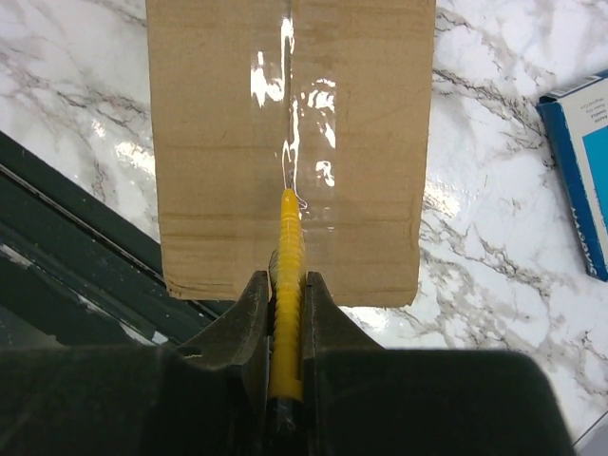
The distance between the lens and pixel column 504, row 246 is 38.9 centimeters.
Looking through the camera, pixel column 277, row 47 is about 18.6 centimeters away.
Pixel column 361, row 318 appears at a camera distance of 40.5 centimeters.
